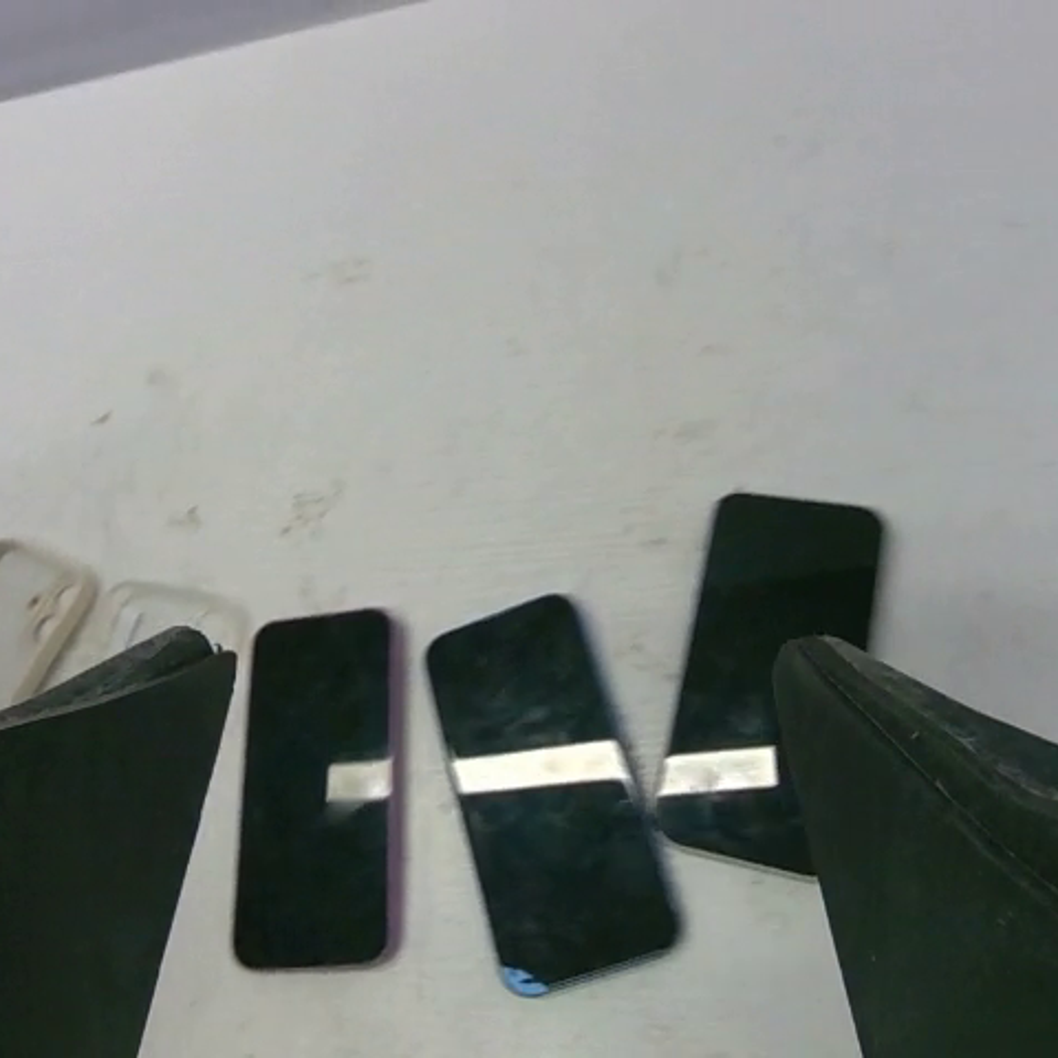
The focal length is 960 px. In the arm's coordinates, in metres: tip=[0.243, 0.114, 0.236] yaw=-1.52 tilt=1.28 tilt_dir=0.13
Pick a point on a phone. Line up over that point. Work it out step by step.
Phone: at (558, 827)
Spot straight below the gripper: (677, 811)
Gap right in the picture: about -0.045 m
Gap up in the picture: about -0.005 m
Picture right, in the arm's axes = (cos(yaw), sin(yaw)) = (cos(-1.52), sin(-1.52)) = (0.051, -0.999)
Picture up, in the arm's axes = (-sin(yaw), cos(yaw)) = (0.999, 0.051)
Move = gap right * picture right + gap up * picture up = -0.045 * (0.051, -0.999) + (-0.005) * (0.999, 0.051) = (-0.007, 0.045) m
New position = tip + move = (0.243, 0.114) + (-0.007, 0.045) = (0.236, 0.159) m
Distance to move = sqrt((-0.007)^2 + 0.045^2) = 0.046 m
Lined up before moving (within 0.02 m)? 0.046 >= 0.02, so no
